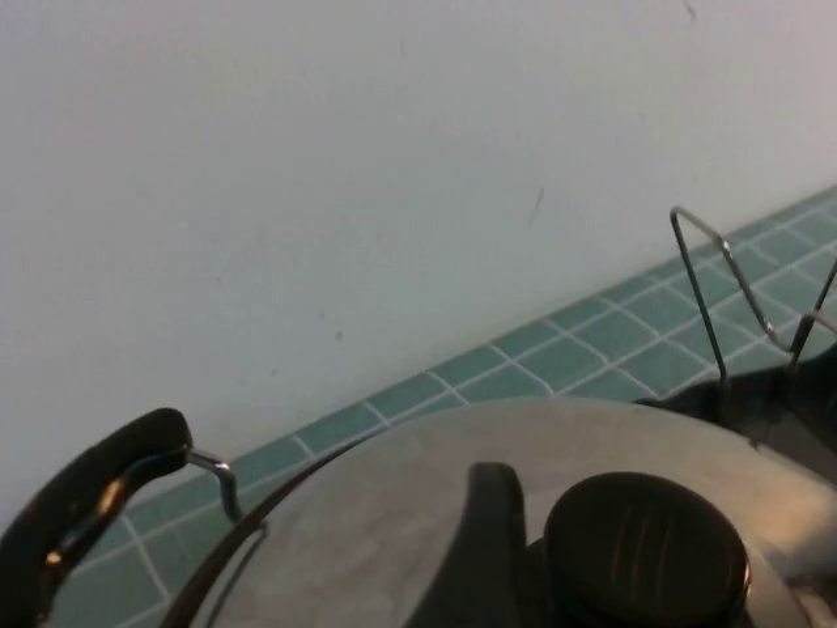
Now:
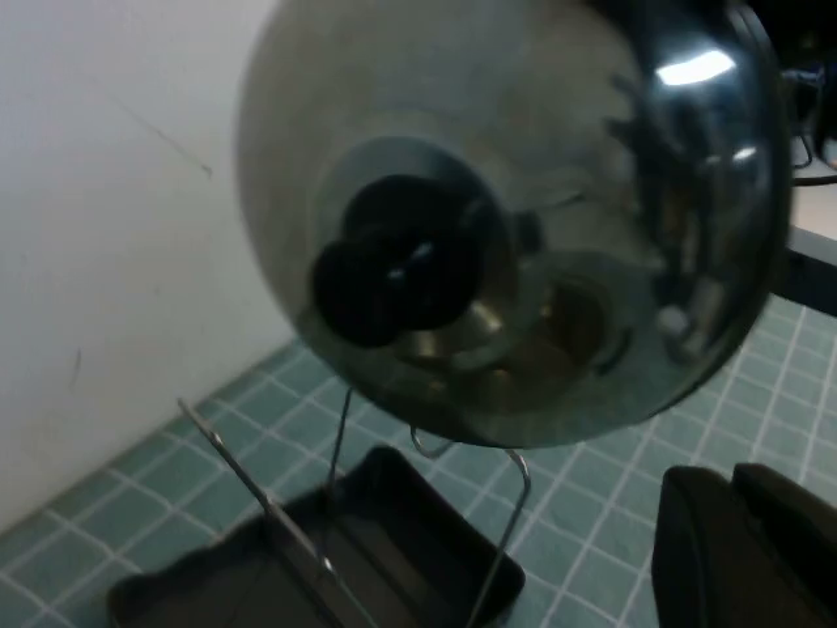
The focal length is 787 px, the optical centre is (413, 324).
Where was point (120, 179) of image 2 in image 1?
[608, 38]
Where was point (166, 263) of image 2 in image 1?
[628, 139]
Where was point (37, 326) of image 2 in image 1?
[509, 180]
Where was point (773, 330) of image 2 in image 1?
out of view
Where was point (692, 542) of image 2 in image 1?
on the gripper
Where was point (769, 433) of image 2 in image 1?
out of view
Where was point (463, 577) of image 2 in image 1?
out of view
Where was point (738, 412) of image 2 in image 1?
out of view
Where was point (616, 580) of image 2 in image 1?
out of view
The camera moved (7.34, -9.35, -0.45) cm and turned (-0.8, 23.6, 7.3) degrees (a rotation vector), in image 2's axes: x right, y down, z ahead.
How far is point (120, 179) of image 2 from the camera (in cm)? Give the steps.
Match in image 1: (608, 38)
Lens distortion: small
Corrected for the turn = (608, 38) rotated by (0.8, -23.6, -7.3) degrees = (241, 26)
Disparity in y = 26 − 179 = -153 px
Pixels from centre = 26 − 324 = -298 px
Depth = (focal length × move down − pixels from centre × move ahead) / disparity = (787 × (-9.35) − (-298) × (-0.45)) / (-153) = (-7358.45 − 134.1) / (-153) = -7492.55 / (-153) = 49.0 cm
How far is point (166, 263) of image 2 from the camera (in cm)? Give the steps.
Match in image 1: (628, 139)
Lens distortion: small
Corrected for the turn = (628, 139) rotated by (0.8, -23.6, -7.3) degrees = (273, 126)
Disparity in y = 126 − 263 = -137 px
Pixels from centre = 126 − 324 = -198 px
Depth = (focal length × move down − pixels from centre × move ahead) / disparity = (787 × (-9.35) − (-198) × (-0.45)) / (-137) = (-7358.45 − 89.1) / (-137) = -7447.55 / (-137) = 54.4 cm
